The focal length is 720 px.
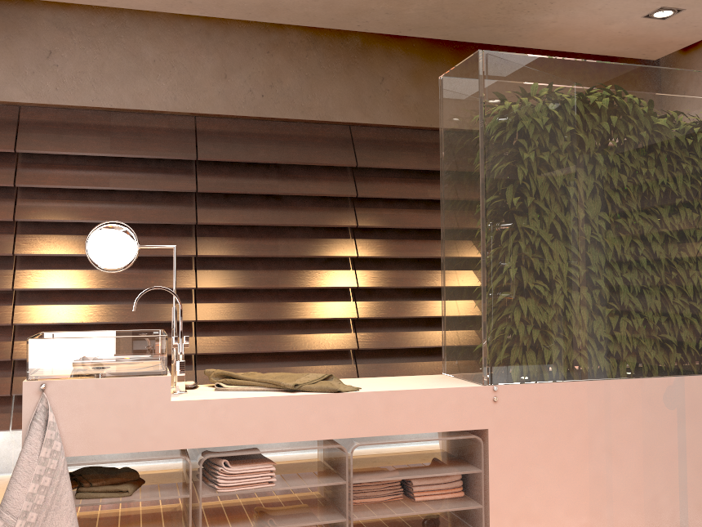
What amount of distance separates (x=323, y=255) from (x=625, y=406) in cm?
216

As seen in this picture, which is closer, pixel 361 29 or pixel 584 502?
pixel 584 502

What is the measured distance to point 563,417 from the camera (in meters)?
2.65

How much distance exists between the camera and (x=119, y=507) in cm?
317

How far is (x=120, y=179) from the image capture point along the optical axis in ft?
13.5

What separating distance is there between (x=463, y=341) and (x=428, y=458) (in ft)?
1.50

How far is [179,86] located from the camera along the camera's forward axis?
429cm

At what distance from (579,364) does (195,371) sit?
244cm

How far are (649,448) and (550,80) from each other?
1.43 metres

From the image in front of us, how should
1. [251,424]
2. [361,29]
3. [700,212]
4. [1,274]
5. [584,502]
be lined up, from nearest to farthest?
1. [251,424]
2. [584,502]
3. [700,212]
4. [1,274]
5. [361,29]

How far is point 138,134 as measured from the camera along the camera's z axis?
166 inches

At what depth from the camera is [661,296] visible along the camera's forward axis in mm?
2785

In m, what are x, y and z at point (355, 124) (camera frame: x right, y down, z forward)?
(0.03, -0.89, 4.65)

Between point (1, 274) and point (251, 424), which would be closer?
point (251, 424)

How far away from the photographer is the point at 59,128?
4092mm

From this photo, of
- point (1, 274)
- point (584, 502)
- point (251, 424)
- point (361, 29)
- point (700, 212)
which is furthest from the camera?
point (361, 29)

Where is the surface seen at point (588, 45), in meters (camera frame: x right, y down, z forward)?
(1.53, -1.40, 4.65)

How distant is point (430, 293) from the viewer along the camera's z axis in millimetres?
4706

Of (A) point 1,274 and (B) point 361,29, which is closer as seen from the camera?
(A) point 1,274

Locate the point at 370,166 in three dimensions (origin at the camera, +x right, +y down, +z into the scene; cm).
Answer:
(12, -61, 454)

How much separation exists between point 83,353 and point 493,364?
1.37 meters

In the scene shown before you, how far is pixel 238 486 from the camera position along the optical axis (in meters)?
2.31

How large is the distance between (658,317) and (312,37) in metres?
2.78
